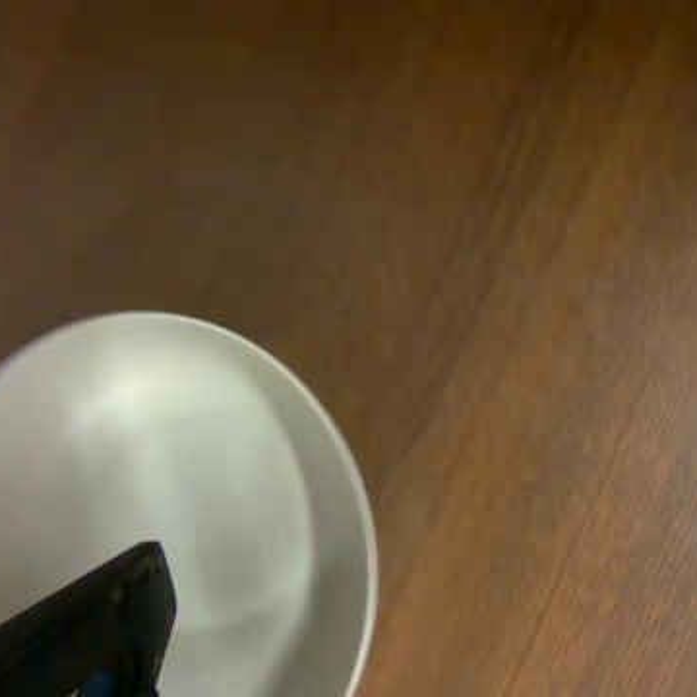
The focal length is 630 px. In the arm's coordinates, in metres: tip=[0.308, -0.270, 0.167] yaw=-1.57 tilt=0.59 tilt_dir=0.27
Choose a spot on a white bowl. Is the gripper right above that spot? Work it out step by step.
White bowl: at (140, 434)
Going straight down, the gripper lands at: (511, 486)
Gap right in the picture ≈ -0.176 m
Gap up in the picture ≈ 0.019 m
Picture right, in the arm's axes = (cos(yaw), sin(yaw)) = (cos(-1.57), sin(-1.57)) = (0.001, -1.000)
Picture up, in the arm's axes = (-sin(yaw), cos(yaw)) = (1.000, 0.001)
Move = gap right * picture right + gap up * picture up = -0.176 * (0.001, -1.000) + 0.019 * (1.000, 0.001) = (0.019, 0.176) m
Goal = tip + move = (0.308, -0.270) + (0.019, 0.176) = (0.327, -0.094) m
Length of the move = sqrt(0.019^2 + 0.176^2) = 0.177 m
Lined up (within 0.02 m)? 0.177 >= 0.02, so no
